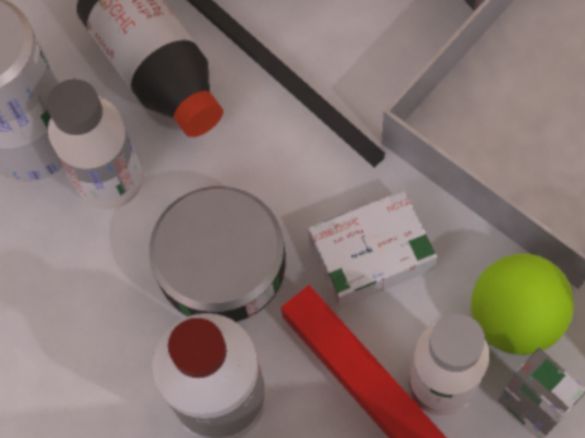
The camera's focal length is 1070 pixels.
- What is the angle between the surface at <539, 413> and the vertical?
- Approx. 0 deg.
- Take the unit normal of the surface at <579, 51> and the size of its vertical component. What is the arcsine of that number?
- Approx. 90 deg.
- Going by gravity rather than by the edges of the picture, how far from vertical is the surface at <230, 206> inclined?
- Approx. 90 deg.
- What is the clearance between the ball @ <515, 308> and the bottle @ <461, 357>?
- Approx. 0.011 meters.
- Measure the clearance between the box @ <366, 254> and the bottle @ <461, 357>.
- Approx. 0.050 meters.
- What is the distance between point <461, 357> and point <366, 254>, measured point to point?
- Approx. 0.125 meters.
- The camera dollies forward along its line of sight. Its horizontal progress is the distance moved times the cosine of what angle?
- Approx. 67 deg.
